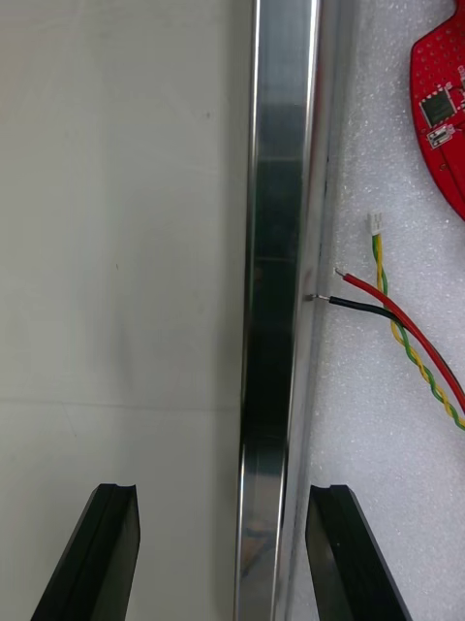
Find the depth of the board at (441, 106). In millimeters, please. Number only. -> 87
Could you tell me how far apart the surface at (76, 381) and the board at (441, 106) really are? In millimeters, please. Number only. -> 129
Find the distance between the surface at (76, 381) and the camera. In millimeters, please. Number only. -> 128
Taking 250 mm as the threshold, is the surface at (65, 427) beyond it from the camera? (Y/N) -> N.
Estimate how far from the lens the surface at (340, 182) is. In millimeters, please. Number only. -> 97
how far apart the surface at (28, 357) and the surface at (235, 577)
In millimeters, please. Number only. -> 94
How far does the surface at (16, 237) lie from the point of view of this shot? In millimeters, please. Number only. -> 114
Which is closer: the surface at (154, 453), the surface at (235, 577)? -> surface at (235, 577)
